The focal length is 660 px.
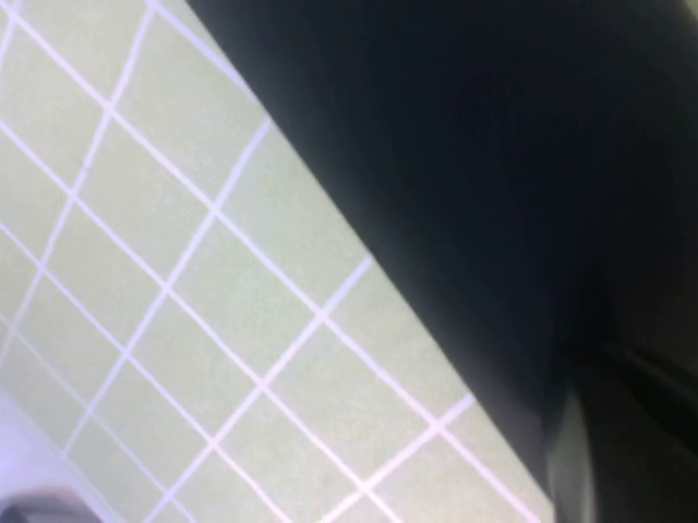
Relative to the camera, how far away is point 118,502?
0.978 ft

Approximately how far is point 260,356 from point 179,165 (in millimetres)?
68

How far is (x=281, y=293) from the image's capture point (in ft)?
0.682

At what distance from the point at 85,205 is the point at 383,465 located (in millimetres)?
137

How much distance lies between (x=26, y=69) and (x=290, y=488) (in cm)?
17.1

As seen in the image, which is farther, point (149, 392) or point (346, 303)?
point (149, 392)

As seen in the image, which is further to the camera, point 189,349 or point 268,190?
point 189,349

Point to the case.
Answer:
(458, 163)

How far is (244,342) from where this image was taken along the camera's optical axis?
223mm

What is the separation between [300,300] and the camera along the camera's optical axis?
0.205 metres

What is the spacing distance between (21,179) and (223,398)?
11.2 centimetres

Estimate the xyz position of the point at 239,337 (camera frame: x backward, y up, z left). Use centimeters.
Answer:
(-22.3, -2.1, 3.6)

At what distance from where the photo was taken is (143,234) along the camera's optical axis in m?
0.228

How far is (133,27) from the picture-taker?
0.199m

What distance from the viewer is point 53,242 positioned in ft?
0.831

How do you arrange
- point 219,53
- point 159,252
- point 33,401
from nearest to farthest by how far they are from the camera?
point 219,53 < point 159,252 < point 33,401

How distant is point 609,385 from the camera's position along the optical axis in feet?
0.305

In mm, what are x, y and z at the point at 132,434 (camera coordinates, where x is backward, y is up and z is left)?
(-272, -65, 88)
